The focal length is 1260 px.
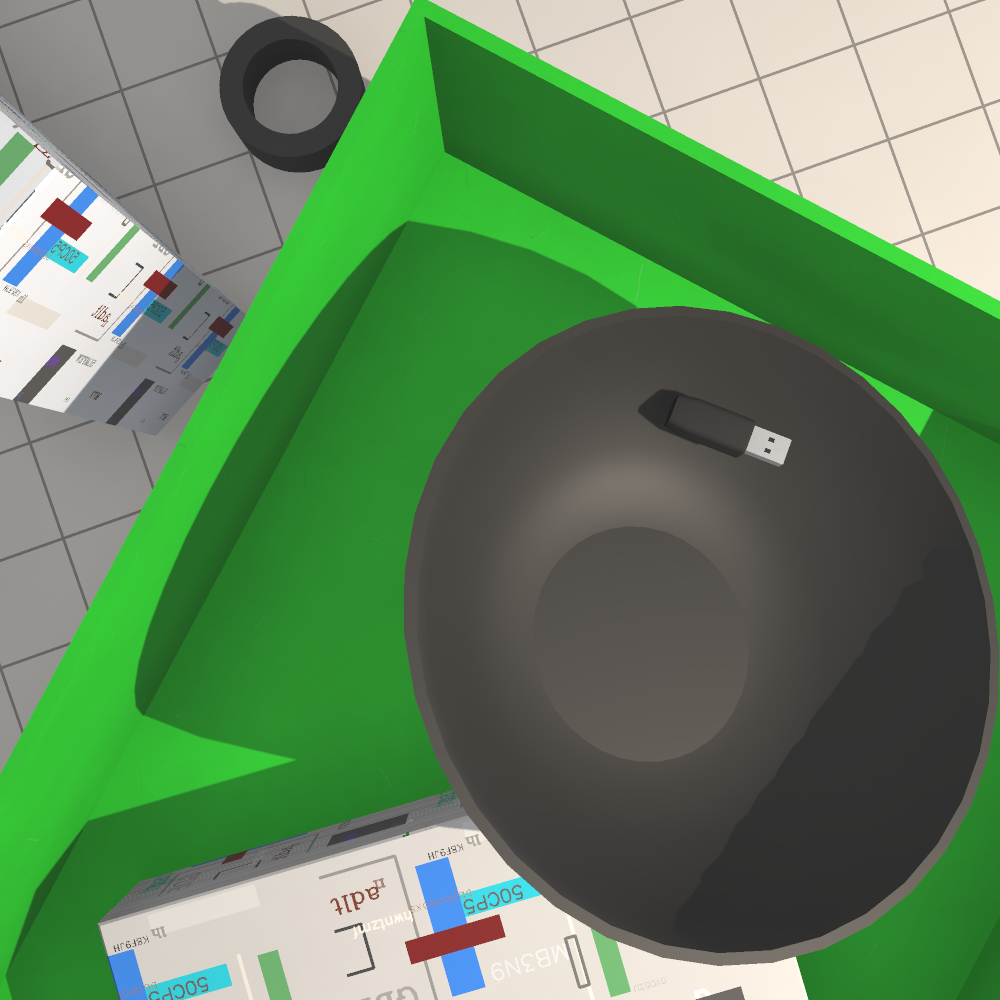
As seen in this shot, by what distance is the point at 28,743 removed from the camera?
0.32m

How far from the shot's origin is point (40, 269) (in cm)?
26.9

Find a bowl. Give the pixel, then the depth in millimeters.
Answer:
(701, 638), 389 millimeters

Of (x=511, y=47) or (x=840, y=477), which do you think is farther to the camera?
(x=840, y=477)

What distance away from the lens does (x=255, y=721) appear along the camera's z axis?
1.421 ft

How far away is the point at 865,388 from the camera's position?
0.37 m

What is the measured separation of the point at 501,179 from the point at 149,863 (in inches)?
10.41

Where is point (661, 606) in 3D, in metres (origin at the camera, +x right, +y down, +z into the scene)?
(0.050, 0.033, 0.387)

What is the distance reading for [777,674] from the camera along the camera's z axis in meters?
0.39

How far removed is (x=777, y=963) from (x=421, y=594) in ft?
0.55

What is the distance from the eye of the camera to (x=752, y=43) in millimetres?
440

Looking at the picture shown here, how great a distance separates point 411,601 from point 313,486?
0.446 feet

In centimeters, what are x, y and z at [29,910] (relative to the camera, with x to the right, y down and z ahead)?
(-15.5, 13.5, 41.5)

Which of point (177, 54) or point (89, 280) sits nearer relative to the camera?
point (89, 280)

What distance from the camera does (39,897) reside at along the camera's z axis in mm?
420

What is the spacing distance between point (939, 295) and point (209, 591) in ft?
0.83

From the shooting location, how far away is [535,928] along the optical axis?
38.5cm

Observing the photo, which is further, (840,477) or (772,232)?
(840,477)
